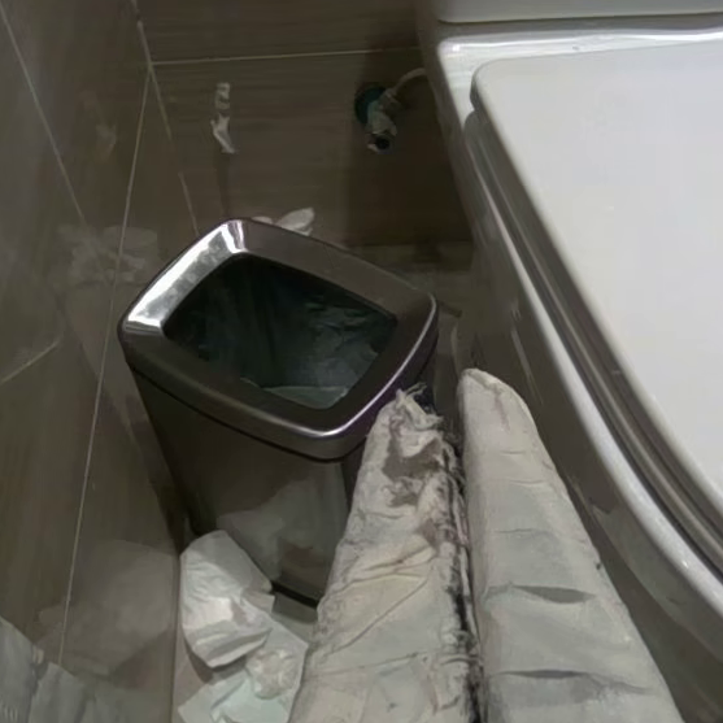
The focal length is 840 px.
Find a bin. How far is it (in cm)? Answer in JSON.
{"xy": [275, 332], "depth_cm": 72.9}
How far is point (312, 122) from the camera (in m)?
0.939
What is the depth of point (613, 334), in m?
0.415
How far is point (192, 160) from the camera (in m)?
0.970
